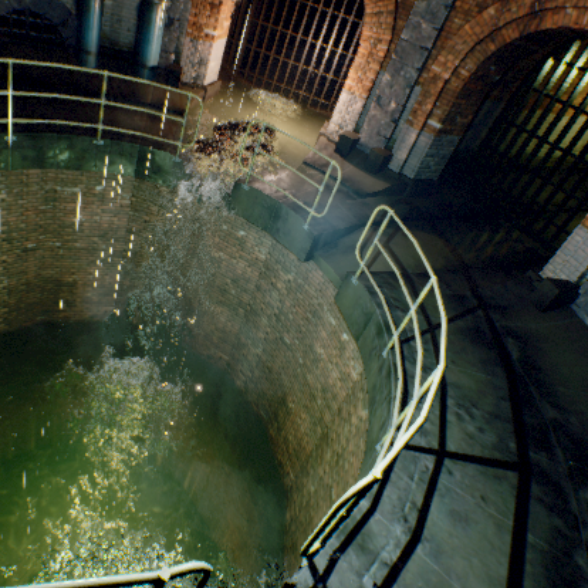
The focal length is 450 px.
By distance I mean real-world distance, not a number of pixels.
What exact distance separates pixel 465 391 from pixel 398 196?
5347 mm

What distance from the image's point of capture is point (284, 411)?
9823 millimetres

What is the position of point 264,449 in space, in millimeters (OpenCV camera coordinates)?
(-711, 3411, 10675)

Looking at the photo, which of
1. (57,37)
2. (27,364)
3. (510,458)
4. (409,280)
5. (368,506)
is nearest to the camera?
(368,506)

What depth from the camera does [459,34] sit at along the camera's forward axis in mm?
8388

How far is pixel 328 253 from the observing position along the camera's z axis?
8.22 metres

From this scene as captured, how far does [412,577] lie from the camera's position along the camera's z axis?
404 centimetres

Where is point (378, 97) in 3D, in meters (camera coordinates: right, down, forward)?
(1.81, -4.30, 9.62)

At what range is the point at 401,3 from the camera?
28.9ft

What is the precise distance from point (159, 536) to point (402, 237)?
11.2 metres

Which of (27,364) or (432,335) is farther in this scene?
(27,364)

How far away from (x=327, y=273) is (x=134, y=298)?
525 cm

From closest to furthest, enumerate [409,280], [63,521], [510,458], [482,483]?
[482,483], [510,458], [409,280], [63,521]

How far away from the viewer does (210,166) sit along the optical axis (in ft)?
29.8

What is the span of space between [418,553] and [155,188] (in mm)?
7473

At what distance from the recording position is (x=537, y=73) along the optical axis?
412 inches

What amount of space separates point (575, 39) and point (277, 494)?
37.9ft

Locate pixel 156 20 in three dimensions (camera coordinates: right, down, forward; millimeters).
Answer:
(-2996, -5983, 9055)

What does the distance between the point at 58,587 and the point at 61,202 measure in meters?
8.07

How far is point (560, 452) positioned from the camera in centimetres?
572

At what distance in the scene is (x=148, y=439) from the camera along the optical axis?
1430 centimetres

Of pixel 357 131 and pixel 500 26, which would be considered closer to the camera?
pixel 500 26

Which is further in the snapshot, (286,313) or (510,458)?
(286,313)
